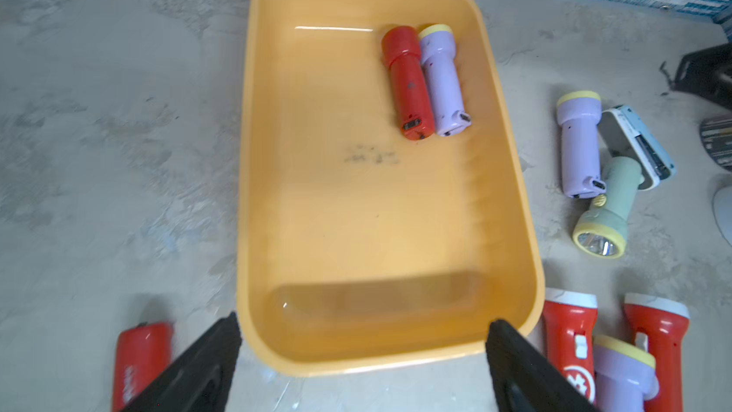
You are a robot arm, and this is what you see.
Q1. Is the red flashlight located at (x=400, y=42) too wide for the fingers, given they open to 2 cm?
A1. yes

Q2. The yellow tray located at (x=389, y=250) stays where it is. Does the red flashlight need to move up or down in the image to get there?
A2. down

